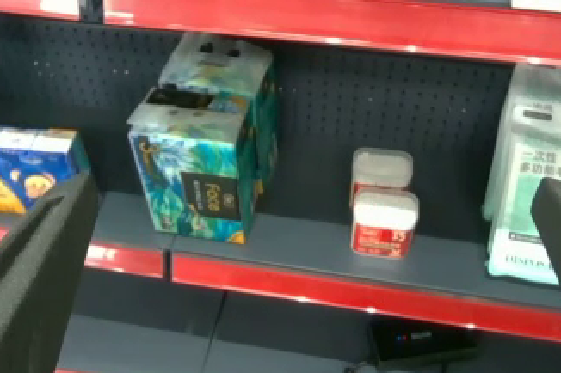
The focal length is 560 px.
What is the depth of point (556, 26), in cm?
43.6
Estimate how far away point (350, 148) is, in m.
0.88
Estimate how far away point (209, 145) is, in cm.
63.2
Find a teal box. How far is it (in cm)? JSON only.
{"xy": [191, 131], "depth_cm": 63.6}
